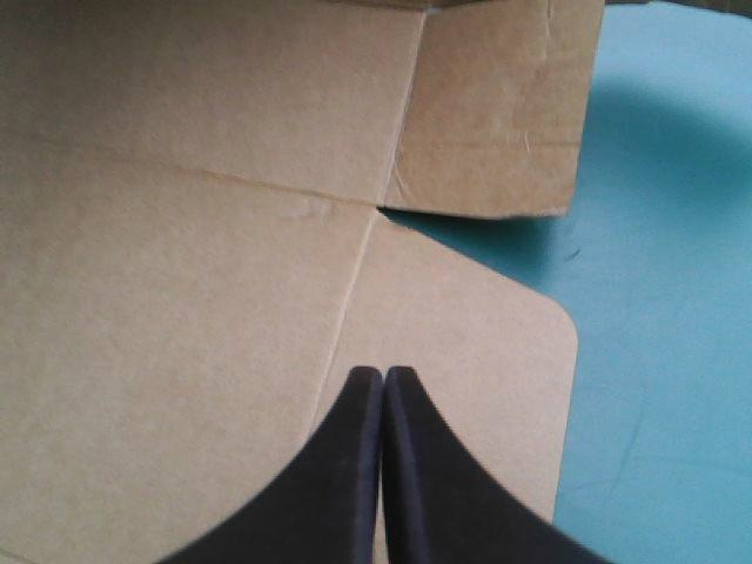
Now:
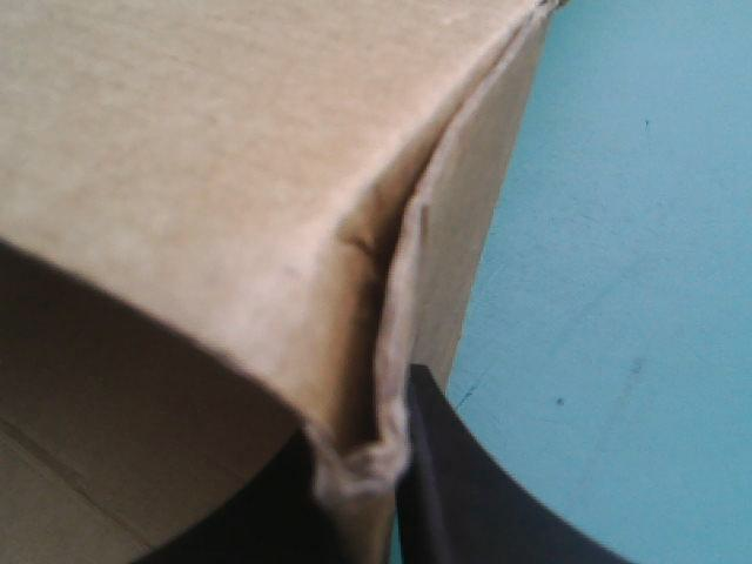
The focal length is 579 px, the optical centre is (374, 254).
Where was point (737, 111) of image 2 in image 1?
out of view
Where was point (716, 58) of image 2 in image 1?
out of view
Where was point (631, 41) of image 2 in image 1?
out of view
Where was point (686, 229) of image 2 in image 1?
out of view
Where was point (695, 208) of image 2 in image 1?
out of view
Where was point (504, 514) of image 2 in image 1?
on the gripper
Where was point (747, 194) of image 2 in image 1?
out of view
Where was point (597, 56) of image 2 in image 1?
out of view
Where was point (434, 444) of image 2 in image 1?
on the gripper
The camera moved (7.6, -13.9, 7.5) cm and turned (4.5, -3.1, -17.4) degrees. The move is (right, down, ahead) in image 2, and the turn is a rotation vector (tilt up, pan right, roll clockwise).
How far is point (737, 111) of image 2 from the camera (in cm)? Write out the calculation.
In image 1: out of view, so can't triangulate
Estimated depth ≈ 30.9 cm
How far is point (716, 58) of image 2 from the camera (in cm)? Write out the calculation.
In image 1: out of view, so can't triangulate
Estimated depth ≈ 32.8 cm
